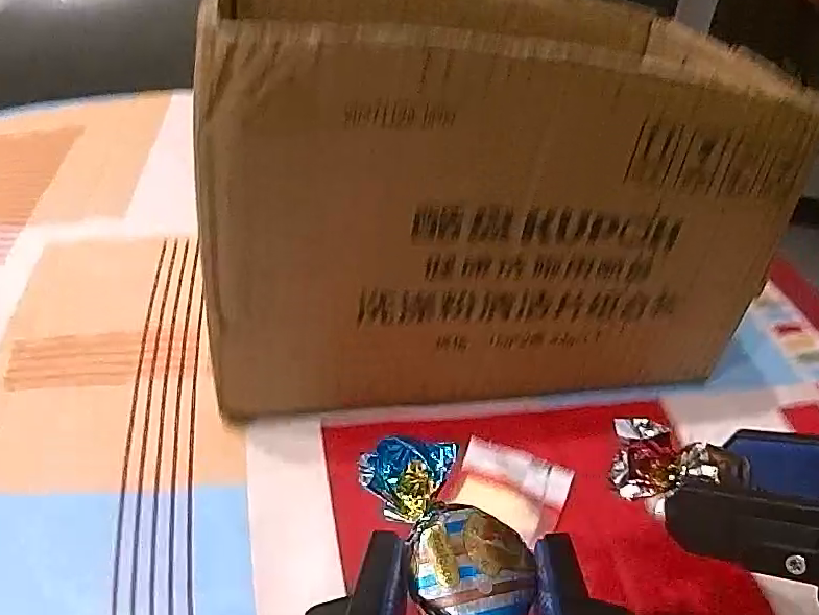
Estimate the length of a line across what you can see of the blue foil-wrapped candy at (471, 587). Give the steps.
Real span ≈ 2.2 cm
Edge pixels: (418, 605), (534, 567)
Span in the image = √((534 − 418)² + (605 − 567)²) = 122 px
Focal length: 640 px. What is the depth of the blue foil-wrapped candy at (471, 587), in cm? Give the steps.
Distance from the camera = focal length × real span ÷ span in the image = 640 × 2.2 ÷ 122 = 11.5 cm
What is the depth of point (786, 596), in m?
0.227
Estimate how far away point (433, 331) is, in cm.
23.5
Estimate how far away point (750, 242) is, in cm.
24.5
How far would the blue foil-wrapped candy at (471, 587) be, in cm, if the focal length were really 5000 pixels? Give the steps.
Distance from the camera = focal length × real span ÷ span in the image = 5000 × 2.2 ÷ 122 = 90.2 cm
